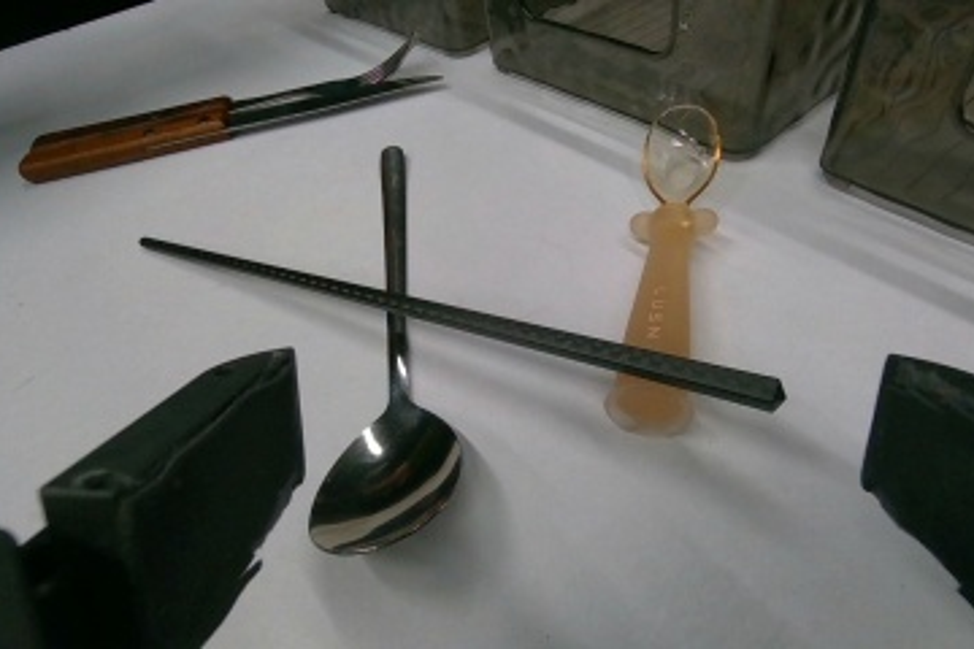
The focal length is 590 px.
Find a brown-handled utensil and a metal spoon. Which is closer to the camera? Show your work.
Brown-handled utensil: pixel (74, 152), depth ≈ 27.9 cm
Metal spoon: pixel (393, 477), depth ≈ 12.9 cm
Comparison: 12.9 < 27.9
Closer: metal spoon
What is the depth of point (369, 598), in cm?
13.0
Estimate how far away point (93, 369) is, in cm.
19.2
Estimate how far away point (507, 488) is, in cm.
14.3
